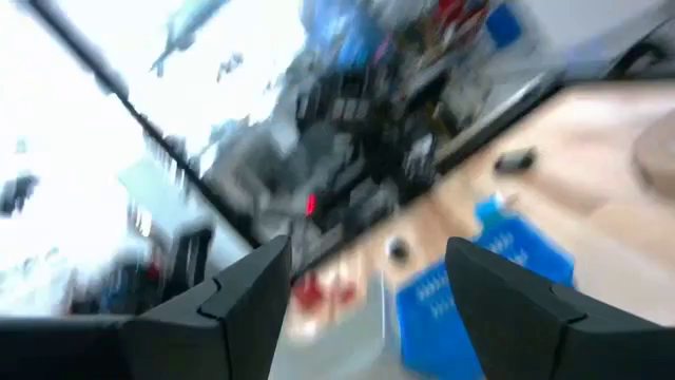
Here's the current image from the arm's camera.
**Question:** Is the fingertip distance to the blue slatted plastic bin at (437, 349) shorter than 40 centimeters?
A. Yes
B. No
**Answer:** A

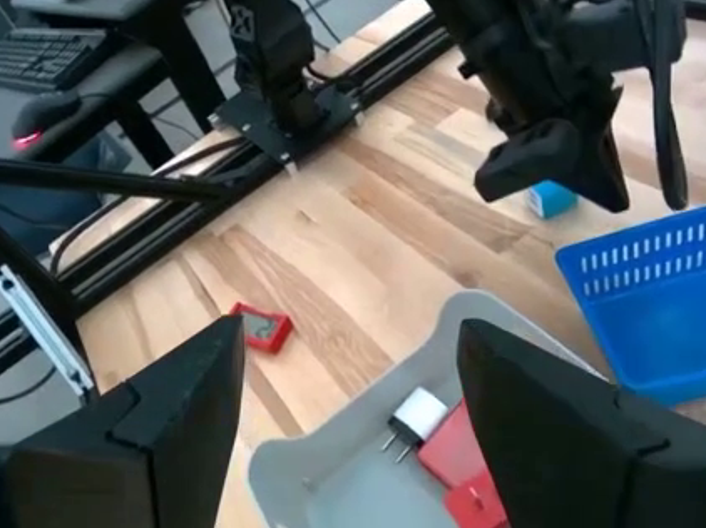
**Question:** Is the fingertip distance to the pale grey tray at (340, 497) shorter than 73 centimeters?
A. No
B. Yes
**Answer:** B

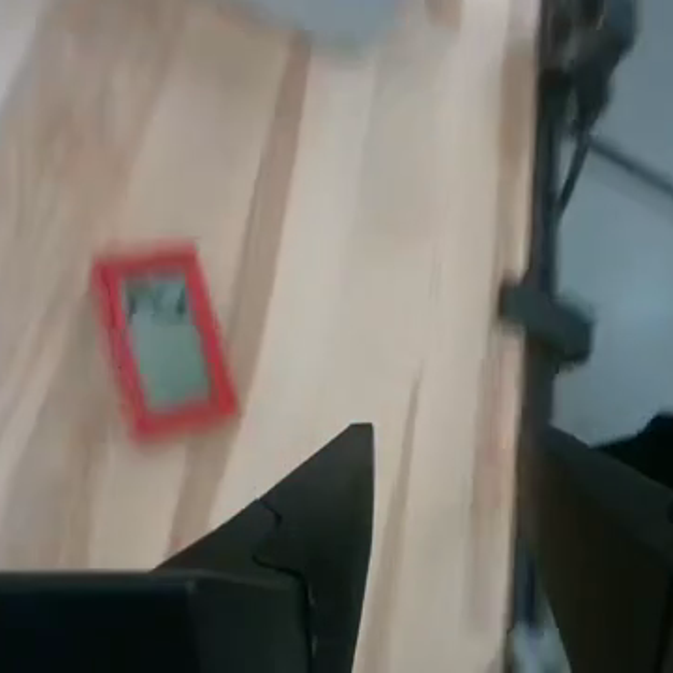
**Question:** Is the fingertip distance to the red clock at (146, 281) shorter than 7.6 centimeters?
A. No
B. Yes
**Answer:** A

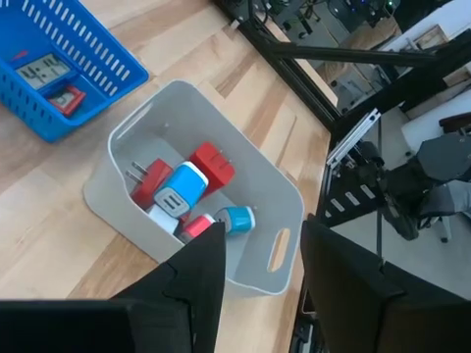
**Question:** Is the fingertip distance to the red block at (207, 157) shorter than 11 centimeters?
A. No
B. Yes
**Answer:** A

